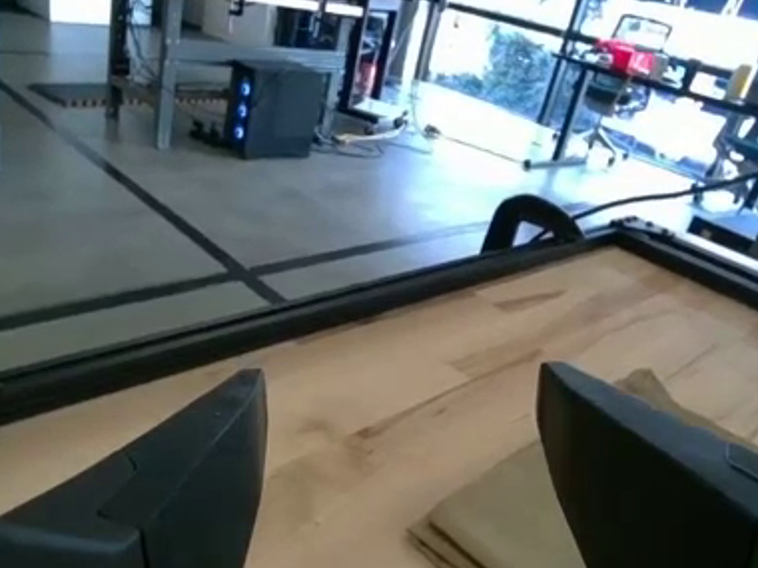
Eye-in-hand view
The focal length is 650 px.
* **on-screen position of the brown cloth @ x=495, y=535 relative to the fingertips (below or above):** Below.
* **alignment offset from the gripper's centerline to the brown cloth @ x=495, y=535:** Right 0.063 meters, down 0.160 meters.
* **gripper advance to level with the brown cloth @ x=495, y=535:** 0.148 meters.
